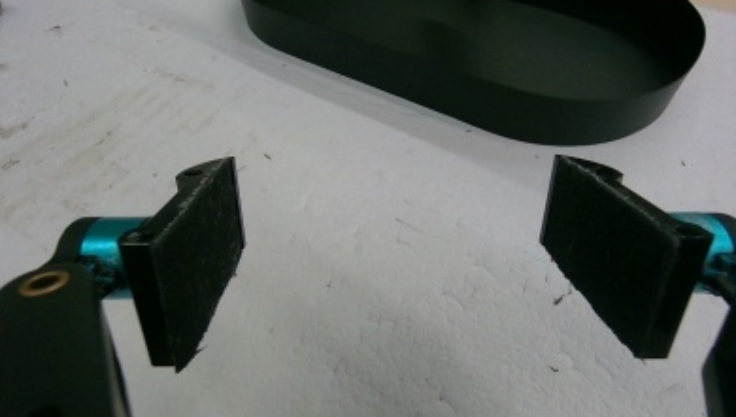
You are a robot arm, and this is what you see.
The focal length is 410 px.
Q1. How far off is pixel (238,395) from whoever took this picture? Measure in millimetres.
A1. 140

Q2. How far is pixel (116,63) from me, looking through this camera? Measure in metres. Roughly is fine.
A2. 0.27

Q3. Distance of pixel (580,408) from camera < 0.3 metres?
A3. Yes

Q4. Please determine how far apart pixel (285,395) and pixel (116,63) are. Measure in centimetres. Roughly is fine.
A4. 25

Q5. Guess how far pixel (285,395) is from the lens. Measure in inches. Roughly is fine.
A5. 5

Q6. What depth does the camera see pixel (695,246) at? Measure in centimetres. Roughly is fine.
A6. 7

